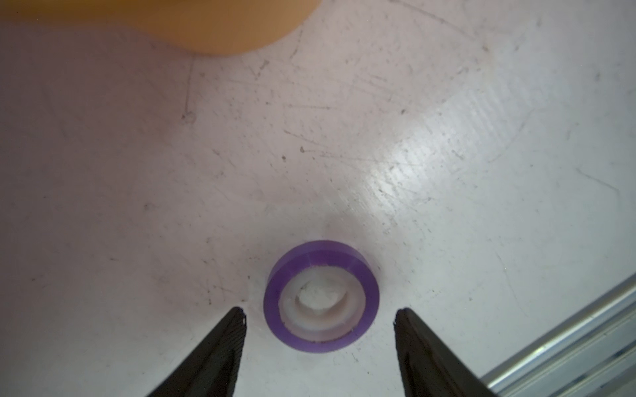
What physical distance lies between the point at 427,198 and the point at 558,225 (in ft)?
0.234

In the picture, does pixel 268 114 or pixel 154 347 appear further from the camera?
pixel 154 347

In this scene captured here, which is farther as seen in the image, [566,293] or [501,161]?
[566,293]

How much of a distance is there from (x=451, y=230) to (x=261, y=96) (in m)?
0.099

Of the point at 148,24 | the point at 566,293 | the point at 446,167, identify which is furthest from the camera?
the point at 566,293

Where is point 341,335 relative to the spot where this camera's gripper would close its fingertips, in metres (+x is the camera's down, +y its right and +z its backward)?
(0.013, 0.011, -0.012)

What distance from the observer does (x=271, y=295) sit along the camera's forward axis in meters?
0.098

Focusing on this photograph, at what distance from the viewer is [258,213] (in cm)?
9.4

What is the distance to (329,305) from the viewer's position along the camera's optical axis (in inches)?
4.35

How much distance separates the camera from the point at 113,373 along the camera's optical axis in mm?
111

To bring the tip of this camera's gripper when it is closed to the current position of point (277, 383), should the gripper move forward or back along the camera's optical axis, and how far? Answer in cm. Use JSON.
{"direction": "forward", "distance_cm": 2.7}

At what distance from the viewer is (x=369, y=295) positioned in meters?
0.102

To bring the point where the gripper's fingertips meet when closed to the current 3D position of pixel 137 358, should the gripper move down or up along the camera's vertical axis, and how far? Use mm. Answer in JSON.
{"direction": "down", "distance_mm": 25}

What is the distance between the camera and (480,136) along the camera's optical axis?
0.305ft

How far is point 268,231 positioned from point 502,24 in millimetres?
117

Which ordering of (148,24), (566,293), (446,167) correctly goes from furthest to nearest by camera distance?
(566,293) > (446,167) > (148,24)

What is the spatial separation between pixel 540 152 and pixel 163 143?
156mm

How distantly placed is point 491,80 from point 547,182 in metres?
0.054

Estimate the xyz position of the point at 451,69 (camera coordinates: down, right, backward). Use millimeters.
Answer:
(-45, 51, -85)

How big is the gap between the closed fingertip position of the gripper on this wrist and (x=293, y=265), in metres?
0.025

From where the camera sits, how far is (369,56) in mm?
81

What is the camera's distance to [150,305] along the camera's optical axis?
0.102 m

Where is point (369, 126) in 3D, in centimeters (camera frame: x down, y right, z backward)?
(-2.6, 2.0, -8.8)

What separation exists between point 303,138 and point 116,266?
95 millimetres

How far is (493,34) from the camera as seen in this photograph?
83 mm

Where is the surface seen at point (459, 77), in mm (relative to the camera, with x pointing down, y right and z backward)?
(-43, 54, -86)
